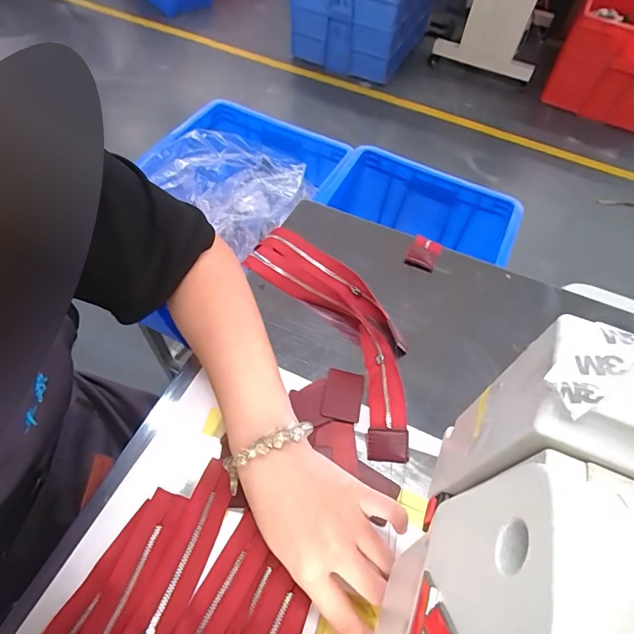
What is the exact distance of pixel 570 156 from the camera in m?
2.06

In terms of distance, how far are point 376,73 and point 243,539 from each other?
252.9 cm

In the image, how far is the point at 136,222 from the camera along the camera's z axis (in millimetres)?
288

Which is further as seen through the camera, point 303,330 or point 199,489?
point 303,330

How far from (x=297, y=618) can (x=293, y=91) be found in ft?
8.95

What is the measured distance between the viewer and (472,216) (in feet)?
2.92

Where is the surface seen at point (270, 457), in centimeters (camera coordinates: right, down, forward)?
(-3.1, 9.5, 28.0)

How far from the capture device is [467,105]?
2467 mm

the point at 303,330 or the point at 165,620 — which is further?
the point at 303,330

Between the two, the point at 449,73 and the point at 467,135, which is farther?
the point at 449,73

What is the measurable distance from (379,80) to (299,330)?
236.8cm

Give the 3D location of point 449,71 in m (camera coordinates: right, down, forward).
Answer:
(0.792, -1.462, 2.450)

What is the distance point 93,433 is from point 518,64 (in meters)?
2.83

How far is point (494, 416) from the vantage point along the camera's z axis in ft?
0.54

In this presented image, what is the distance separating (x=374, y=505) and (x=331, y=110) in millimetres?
2566

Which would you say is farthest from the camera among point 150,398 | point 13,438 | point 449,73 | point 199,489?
point 449,73

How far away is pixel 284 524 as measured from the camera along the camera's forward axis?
0.27 meters

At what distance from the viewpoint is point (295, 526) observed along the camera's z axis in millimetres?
264

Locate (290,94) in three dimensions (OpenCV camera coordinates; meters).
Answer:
(-0.161, -1.356, 2.522)

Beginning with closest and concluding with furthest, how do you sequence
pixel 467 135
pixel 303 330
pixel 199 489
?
pixel 199 489 → pixel 303 330 → pixel 467 135

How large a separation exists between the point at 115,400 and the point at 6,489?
9.91 inches

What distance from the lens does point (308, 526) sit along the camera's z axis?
0.859 ft

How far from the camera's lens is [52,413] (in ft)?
1.02
